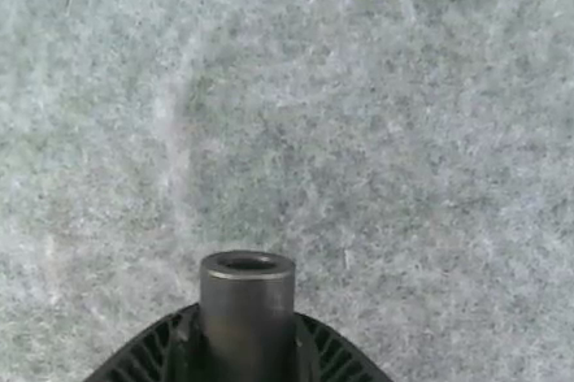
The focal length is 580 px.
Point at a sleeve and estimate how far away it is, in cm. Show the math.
Pixel: (247, 312)
Edge pixels: (203, 349), (295, 347)
Size in the image = sqrt((295 - 203)^2 + (349 - 347)^2) = 92 px
Actual size ≈ 2.0 cm
Distance = focal length * actual size / size in the image = 580 * 2.0 / 92 = 12.6 cm
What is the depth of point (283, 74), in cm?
15.5
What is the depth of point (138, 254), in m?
0.156
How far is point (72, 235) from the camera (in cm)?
15.6
